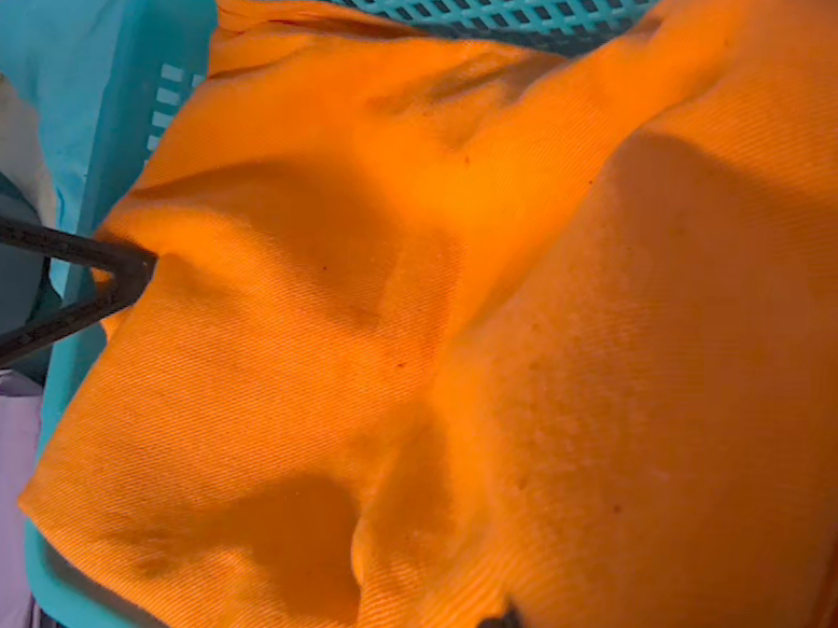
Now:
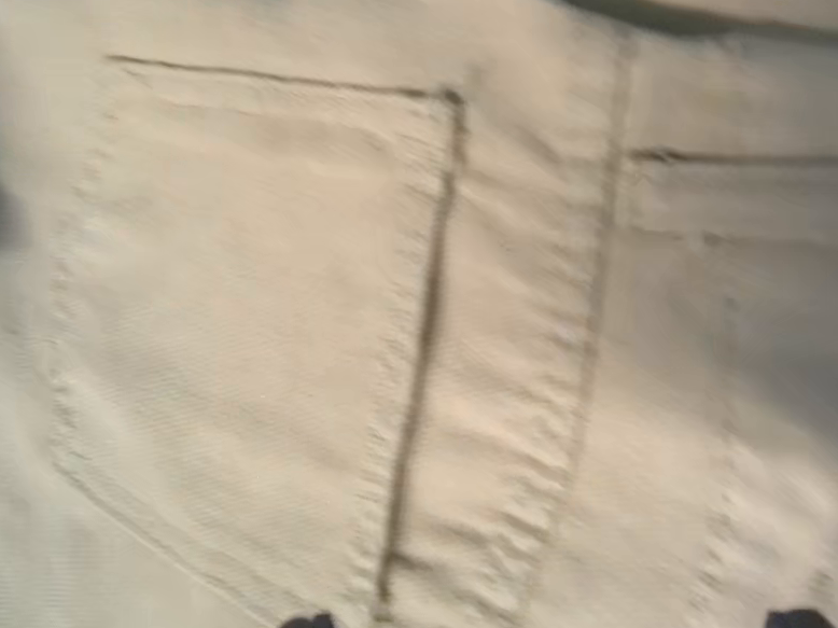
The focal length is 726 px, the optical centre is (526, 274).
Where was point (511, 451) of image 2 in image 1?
out of view
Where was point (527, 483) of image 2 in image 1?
out of view
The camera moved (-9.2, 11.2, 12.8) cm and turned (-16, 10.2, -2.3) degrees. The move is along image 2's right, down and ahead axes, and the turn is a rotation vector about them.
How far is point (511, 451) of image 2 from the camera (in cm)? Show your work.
Same point in image 1: out of view, so can't triangulate
Estimated depth ≈ 17.0 cm
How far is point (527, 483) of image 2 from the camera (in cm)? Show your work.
Same point in image 1: out of view, so can't triangulate
Estimated depth ≈ 17.0 cm
